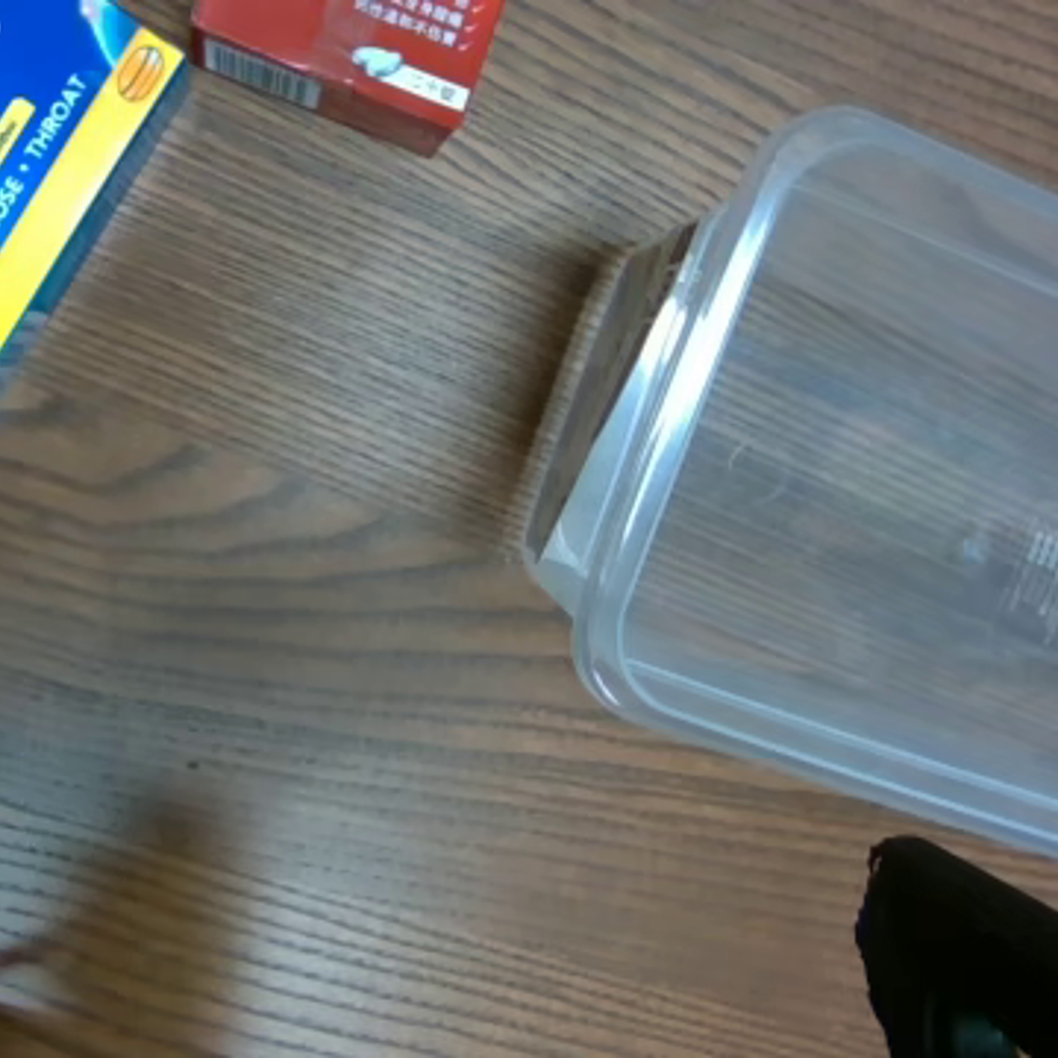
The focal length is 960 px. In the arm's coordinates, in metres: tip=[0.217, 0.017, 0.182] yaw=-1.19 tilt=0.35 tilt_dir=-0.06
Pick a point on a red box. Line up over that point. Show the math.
Red box: pixel (371, 60)
Where the gripper would land: (301, 552)
Error right in the image ≈ 0.017 m
Error up in the image ≈ 0.130 m
Image right, in the arm's axes = (cos(yaw), sin(yaw)) = (cos(-1.19), sin(-1.19)) = (0.372, -0.928)
Image up, in the arm's axes = (-sin(yaw), cos(yaw)) = (0.928, 0.372)
Move = error right × image right + error up × image up = 0.017 × (0.372, -0.928) + 0.130 × (0.928, 0.372) = (0.127, 0.033) m
Target = tip + move = (0.217, 0.017) + (0.127, 0.033) = (0.344, 0.050) m
Distance to move = √(0.127² + 0.033²) = 0.131 m
Lined up to begin with (within 0.02 m)? 0.131 ≥ 0.02, so no
